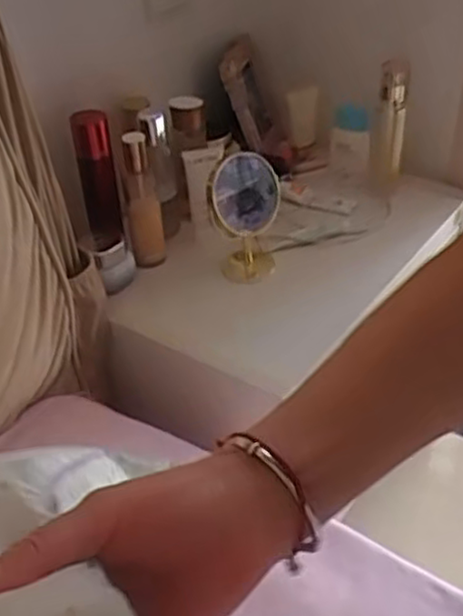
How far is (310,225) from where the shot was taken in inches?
38.99

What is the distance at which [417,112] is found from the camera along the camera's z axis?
1.002m

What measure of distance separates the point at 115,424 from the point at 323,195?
0.457m

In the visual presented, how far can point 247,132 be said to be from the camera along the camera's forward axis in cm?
114.3

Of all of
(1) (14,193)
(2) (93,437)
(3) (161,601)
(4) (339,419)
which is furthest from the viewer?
(2) (93,437)

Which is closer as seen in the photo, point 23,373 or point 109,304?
point 23,373

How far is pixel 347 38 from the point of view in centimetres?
146.6

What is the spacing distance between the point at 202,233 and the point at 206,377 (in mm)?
200

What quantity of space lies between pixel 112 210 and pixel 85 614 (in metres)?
0.772

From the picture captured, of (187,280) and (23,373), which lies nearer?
(23,373)

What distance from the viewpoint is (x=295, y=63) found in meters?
1.436

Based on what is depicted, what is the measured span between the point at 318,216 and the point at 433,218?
0.164m

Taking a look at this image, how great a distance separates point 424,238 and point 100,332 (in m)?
0.451

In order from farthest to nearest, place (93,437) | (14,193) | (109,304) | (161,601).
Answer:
(109,304), (93,437), (14,193), (161,601)

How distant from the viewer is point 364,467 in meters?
0.328

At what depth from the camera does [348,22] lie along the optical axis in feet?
4.713

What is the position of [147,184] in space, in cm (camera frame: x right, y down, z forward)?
(-10.3, -14.9, 89.5)

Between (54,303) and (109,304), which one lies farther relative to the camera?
(109,304)

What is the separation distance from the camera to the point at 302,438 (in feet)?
1.036

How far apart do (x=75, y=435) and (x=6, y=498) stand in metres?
0.526

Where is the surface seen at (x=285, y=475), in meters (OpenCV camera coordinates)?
(0.023, 0.074, 0.309)

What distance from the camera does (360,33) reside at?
1.492m

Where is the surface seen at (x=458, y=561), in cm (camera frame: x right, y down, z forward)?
(34.2, 38.3, 106.1)
